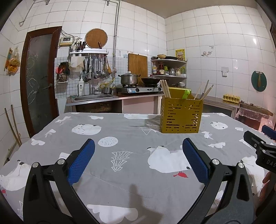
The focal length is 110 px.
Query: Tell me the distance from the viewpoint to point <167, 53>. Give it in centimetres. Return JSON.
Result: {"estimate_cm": 224.6}
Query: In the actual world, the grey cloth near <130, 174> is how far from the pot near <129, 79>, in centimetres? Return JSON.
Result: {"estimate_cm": 133.7}
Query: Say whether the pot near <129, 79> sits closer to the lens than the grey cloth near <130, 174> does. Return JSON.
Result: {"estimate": false}
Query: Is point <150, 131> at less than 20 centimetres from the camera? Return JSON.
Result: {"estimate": false}
